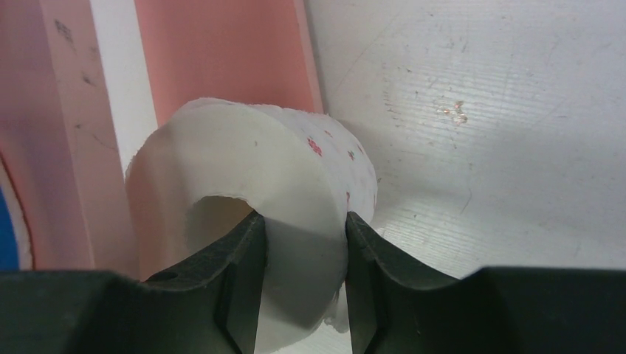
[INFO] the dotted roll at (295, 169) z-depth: 12 cm.
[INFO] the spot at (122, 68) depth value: 38 cm.
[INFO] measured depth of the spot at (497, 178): 21 cm.
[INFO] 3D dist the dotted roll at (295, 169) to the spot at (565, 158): 18 cm.
